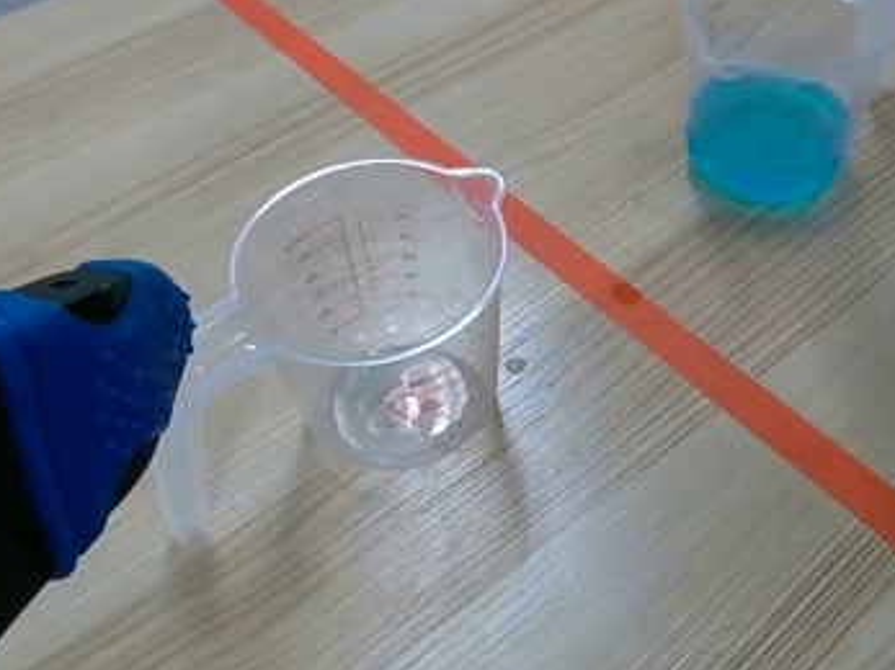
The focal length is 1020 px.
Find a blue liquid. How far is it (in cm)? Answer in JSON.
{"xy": [769, 137], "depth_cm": 44.3}
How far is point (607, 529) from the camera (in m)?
0.359
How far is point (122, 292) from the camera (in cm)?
9.8
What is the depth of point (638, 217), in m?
0.469
